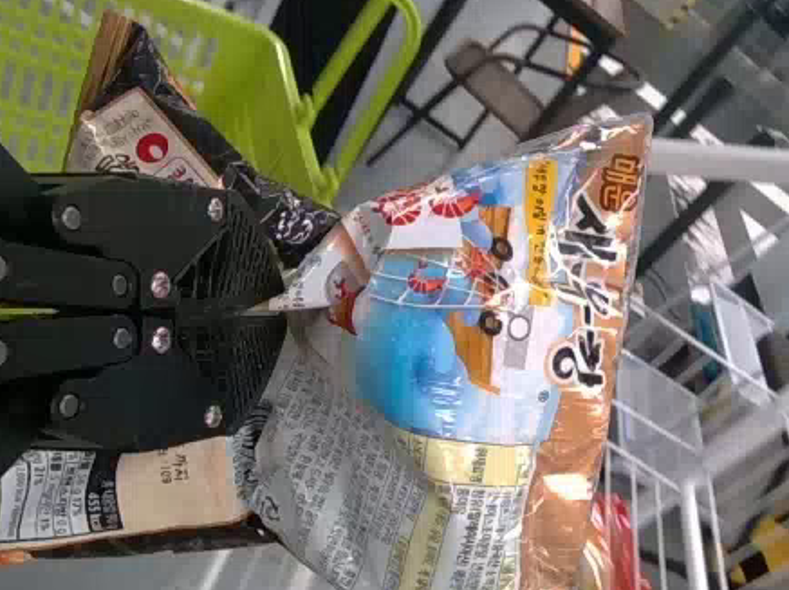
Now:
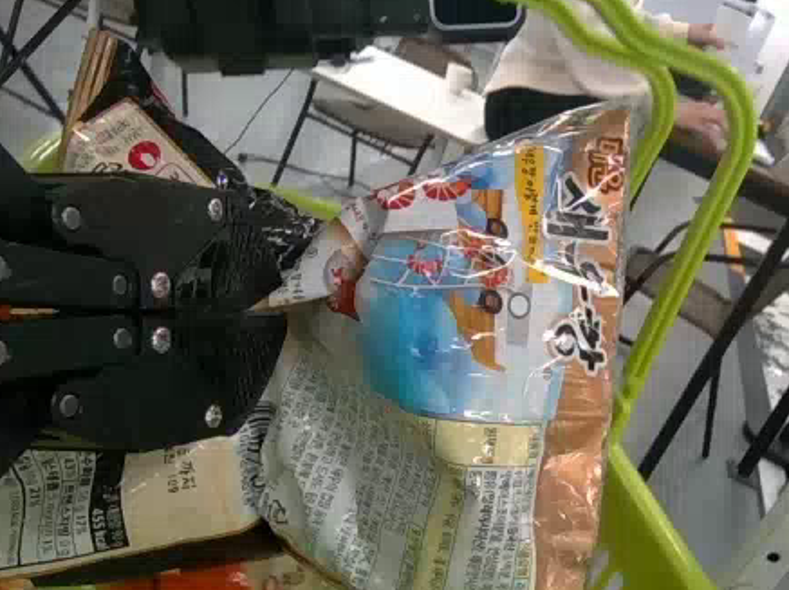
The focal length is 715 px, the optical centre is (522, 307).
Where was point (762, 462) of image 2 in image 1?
hidden
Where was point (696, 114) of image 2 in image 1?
out of view
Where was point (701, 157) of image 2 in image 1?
out of view
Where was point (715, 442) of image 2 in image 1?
hidden
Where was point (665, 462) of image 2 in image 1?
hidden
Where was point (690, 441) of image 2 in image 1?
hidden
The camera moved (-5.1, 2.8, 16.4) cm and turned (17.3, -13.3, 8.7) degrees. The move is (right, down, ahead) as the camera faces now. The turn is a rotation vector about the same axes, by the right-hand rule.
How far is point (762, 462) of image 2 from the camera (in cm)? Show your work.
In image 1: hidden, so can't triangulate
Depth by eye ≈ 234.7 cm
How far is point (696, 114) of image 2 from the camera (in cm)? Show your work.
In image 1: out of view, so can't triangulate
Depth by eye ≈ 141.8 cm
